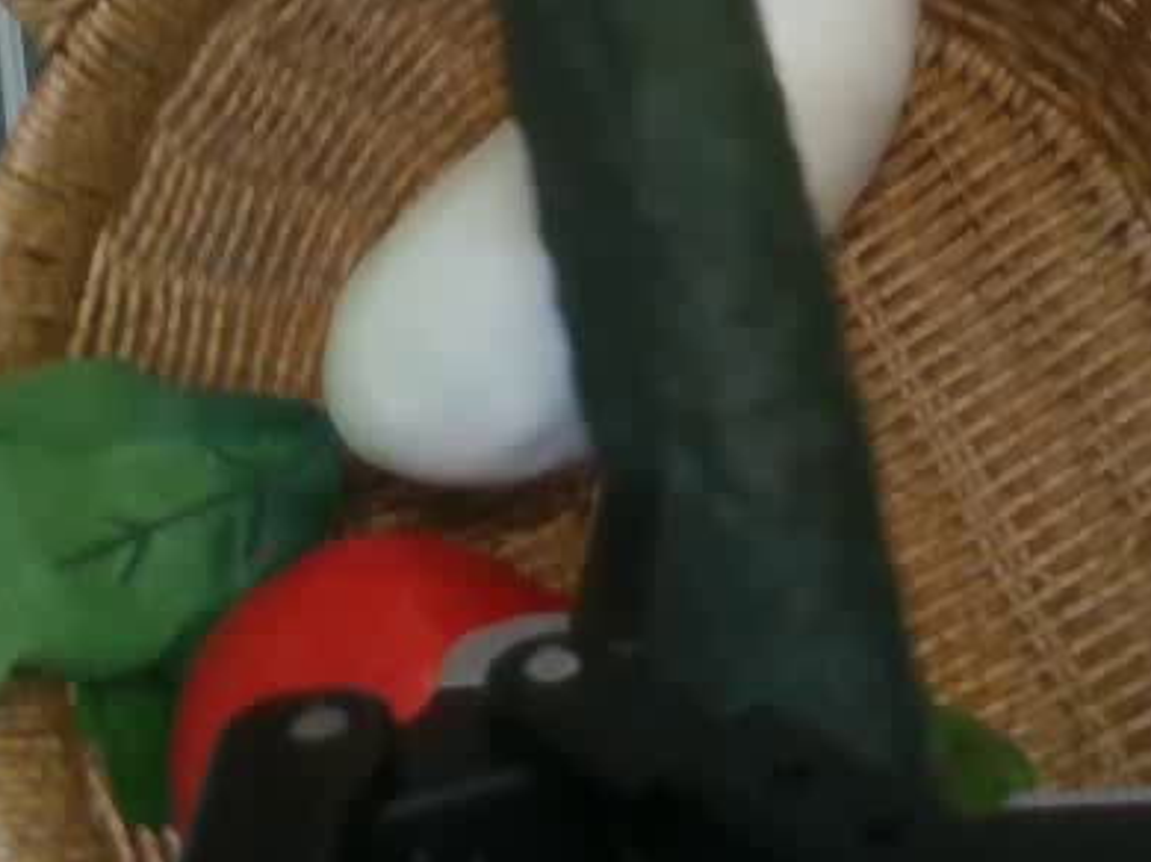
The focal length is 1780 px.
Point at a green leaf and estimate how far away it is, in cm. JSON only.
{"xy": [98, 506], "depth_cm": 31.7}
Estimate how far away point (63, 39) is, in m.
0.32
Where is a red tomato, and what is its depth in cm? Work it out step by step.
Pixel: (367, 615)
Edges: (174, 723), (502, 567)
Size in the image = √((502 − 174)² + (723 − 567)²) = 363 px
Actual size ≈ 6.1 cm
Distance from the camera = focal length × actual size / size in the image = 1780 × 6.1 / 363 = 29.9 cm
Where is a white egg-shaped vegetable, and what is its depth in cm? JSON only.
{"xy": [447, 385], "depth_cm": 29.3}
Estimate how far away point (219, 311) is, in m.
0.35
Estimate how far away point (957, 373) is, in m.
0.32
